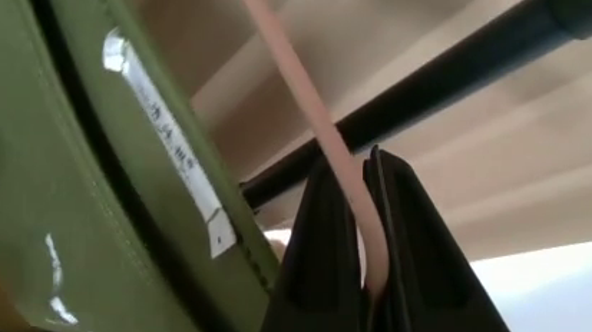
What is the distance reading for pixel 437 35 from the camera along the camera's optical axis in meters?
0.570

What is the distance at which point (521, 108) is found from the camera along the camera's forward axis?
658mm

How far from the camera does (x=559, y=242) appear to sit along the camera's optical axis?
0.898m

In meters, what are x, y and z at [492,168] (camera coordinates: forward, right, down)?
(0.786, 0.337, 0.004)

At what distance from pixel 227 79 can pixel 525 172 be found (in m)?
0.508

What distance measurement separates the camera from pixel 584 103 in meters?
0.617

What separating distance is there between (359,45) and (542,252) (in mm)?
625

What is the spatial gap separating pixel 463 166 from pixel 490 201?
0.117 meters

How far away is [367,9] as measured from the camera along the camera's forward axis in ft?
1.811

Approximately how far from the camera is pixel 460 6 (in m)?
0.526

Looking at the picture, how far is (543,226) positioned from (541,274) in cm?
11.2

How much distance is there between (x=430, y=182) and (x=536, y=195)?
187 millimetres

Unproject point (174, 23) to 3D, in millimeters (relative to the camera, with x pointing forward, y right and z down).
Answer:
(628, -157, -185)

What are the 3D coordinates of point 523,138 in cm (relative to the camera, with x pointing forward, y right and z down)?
(70.2, 35.0, -4.3)

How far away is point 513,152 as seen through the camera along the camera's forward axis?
0.734 meters

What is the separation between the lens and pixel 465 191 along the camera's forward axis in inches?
33.99

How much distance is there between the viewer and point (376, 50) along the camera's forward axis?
0.618 metres

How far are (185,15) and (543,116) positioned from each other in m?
0.510
